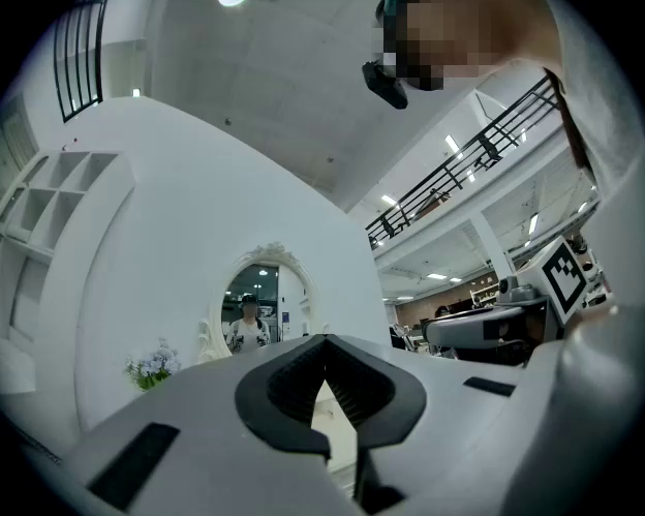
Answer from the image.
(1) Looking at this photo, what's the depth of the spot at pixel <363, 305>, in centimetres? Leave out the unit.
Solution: 99.3
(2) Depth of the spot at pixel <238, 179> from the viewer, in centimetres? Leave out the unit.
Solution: 92.8
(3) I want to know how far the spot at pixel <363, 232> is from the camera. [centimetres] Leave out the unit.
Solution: 137.7
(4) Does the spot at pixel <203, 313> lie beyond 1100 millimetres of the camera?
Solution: No.
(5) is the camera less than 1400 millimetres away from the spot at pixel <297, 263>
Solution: Yes.
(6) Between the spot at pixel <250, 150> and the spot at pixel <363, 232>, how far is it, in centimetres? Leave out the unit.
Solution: 125.1
